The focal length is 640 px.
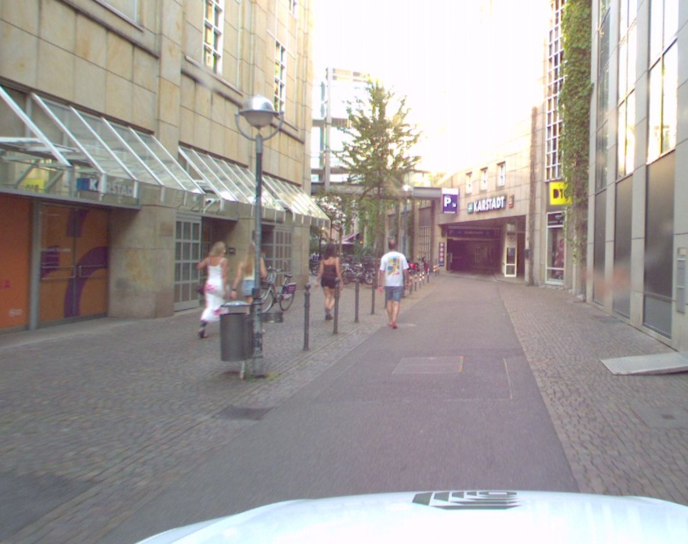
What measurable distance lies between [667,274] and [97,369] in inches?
333

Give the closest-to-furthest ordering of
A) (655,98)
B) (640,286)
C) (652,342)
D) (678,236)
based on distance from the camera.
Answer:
(678,236), (652,342), (655,98), (640,286)

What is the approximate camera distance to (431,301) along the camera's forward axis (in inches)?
782

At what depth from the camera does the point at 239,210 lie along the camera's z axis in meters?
15.8

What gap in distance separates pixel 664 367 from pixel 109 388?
21.3ft

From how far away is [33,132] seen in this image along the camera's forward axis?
36.3 ft

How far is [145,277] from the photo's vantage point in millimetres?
14395

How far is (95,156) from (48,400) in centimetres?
549

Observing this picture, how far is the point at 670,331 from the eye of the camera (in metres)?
9.14

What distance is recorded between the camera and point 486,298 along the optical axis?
2081 cm

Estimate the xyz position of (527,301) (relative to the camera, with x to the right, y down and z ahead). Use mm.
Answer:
(5646, 880, 18673)

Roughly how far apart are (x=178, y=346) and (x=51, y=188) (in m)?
5.29

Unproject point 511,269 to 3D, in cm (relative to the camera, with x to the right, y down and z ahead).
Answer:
(1028, -14, 3740)

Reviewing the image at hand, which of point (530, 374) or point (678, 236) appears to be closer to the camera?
point (530, 374)

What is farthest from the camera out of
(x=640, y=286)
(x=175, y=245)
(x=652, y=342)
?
(x=175, y=245)

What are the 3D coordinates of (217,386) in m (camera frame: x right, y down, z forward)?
(-1.37, 1.30, 7.88)

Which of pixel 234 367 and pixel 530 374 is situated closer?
pixel 530 374

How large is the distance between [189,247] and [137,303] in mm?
2509

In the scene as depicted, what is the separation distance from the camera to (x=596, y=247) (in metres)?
16.8

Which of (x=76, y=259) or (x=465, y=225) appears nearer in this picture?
(x=76, y=259)

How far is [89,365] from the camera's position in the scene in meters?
9.12

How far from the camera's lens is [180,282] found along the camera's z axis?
1614 centimetres

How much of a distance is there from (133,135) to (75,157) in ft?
6.21
